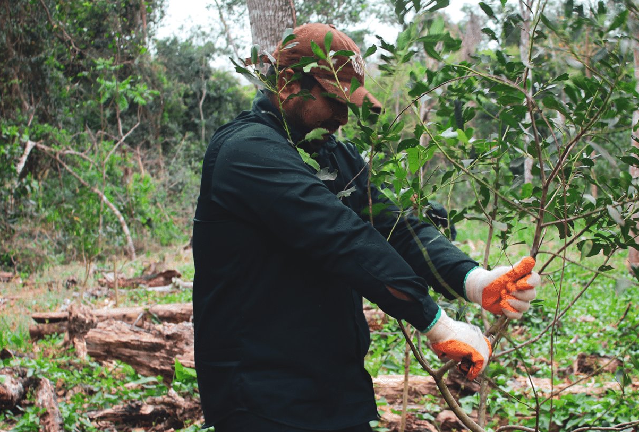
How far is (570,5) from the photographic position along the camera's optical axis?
1264 millimetres

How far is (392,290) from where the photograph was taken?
1.40m

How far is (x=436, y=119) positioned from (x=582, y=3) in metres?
0.74

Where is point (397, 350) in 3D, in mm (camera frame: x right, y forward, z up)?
(728, 4906, -1255)

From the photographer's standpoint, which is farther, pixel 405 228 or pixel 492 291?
pixel 405 228

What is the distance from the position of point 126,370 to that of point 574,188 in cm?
379

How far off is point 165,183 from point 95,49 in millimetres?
4093

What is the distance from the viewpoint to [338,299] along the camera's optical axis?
5.38ft

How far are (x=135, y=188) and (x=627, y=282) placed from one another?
1235 cm

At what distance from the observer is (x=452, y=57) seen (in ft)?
5.86

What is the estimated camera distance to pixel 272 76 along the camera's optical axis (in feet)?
5.23

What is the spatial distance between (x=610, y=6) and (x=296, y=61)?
34.8 inches

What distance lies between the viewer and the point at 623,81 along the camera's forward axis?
1.21 m

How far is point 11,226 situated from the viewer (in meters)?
10.7

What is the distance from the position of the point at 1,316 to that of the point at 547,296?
6713 mm

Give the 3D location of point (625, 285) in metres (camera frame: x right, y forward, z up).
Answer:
(0.75, 1.27, -0.17)

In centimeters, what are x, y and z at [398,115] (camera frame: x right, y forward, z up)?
(19, 130, 24)

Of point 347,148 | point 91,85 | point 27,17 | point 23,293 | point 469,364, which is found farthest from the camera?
point 91,85

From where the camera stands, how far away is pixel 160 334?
4423mm

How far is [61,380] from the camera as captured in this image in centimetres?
407

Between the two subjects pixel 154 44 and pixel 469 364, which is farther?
pixel 154 44

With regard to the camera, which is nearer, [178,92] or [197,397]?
[197,397]

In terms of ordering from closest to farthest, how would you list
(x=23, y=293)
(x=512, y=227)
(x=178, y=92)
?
(x=512, y=227) → (x=23, y=293) → (x=178, y=92)
